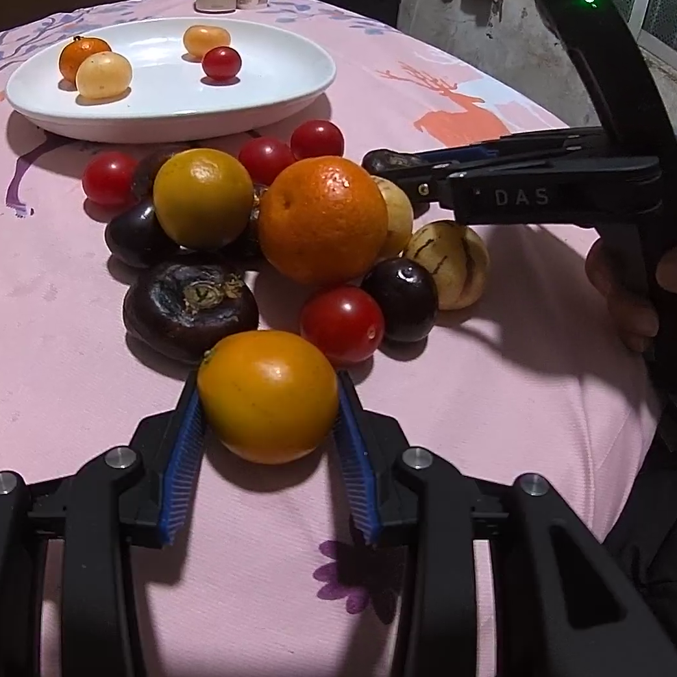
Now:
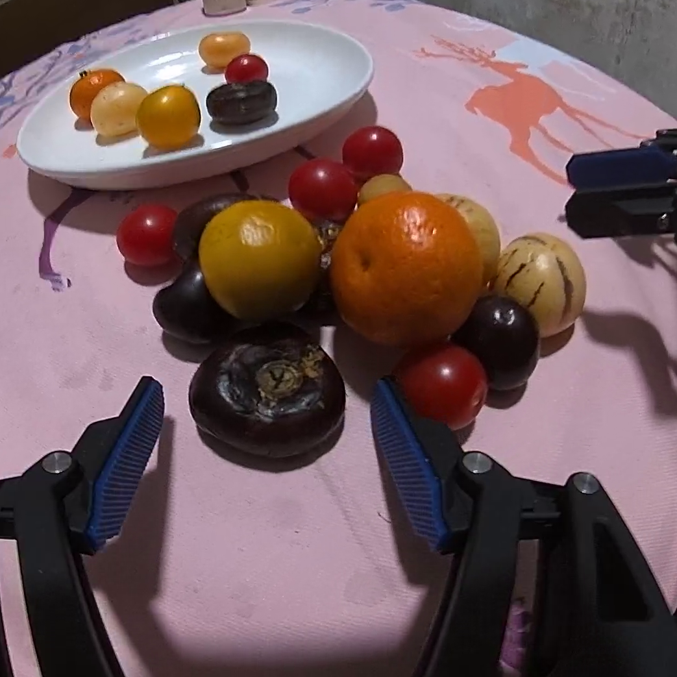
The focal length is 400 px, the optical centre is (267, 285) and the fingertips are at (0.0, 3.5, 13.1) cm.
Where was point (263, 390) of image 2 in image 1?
[188, 301]
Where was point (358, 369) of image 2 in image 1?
[274, 307]
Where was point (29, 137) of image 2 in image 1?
[17, 84]
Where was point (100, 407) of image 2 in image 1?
[41, 315]
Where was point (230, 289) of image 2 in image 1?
[174, 213]
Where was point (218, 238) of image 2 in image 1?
[172, 169]
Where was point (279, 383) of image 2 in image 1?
[202, 299]
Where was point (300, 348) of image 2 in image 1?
[225, 274]
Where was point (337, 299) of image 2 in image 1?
[261, 238]
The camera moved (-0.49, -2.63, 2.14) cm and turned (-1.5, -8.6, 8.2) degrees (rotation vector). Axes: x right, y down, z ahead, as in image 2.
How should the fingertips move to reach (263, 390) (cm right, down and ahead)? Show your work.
Match in image 1: (188, 301)
Lens distortion: small
Without the rotation = (188, 301) rotated by (1.5, 8.6, -8.2) degrees = (251, 297)
Parallax in y = 297 − 390 = -93 px
Pixels from centre = 297 − 285 = 12 px
Depth = (focal length × move down − pixels from centre × move ahead) ÷ parallax = (400 × (-2.63) − 12 × 2.14) ÷ (-93) = (-1052 − 25.68) ÷ (-93) = -1077.68 ÷ (-93) = 11.6 cm
Right of the camera = (x − centre x) × depth ÷ focal length = (263 − 267) × 11.6 ÷ 400 = -0.1 cm
Down from the camera = (y − centre y) × depth ÷ focal length = (390 − 285) × 11.6 ÷ 400 = 3.0 cm
From the fingertips = (right, down, depth) − fingertips = (-0.1, 3.0, 11.6) − (0.0, 3.5, 13.1) = (-0.1, -0.5, -1.5) cm
Between the fingers? yes
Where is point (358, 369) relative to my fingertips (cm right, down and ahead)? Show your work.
Match in image 1: (274, 307)
Lens distortion: small
Without the rotation = (274, 307) rotated by (1.5, 8.6, -8.2) degrees = (337, 291)
Parallax in y = 291 − 369 = -78 px
Pixels from centre = 291 − 285 = 6 px
Depth = (focal length × move down − pixels from centre × move ahead) ÷ parallax = (400 × (-2.63) − 6 × 2.14) ÷ (-78) = (-1052 − 12.84) ÷ (-78) = -1064.84 ÷ (-78) = 13.7 cm
Right of the camera ≈ 3.2 cm
Down from the camera ≈ 3.0 cm
From the fingertips = (right, down, depth) − fingertips = (3.2, 3.0, 13.7) − (0.0, 3.5, 13.1) = (3.2, -0.5, 0.6) cm
Between the fingers? maybe
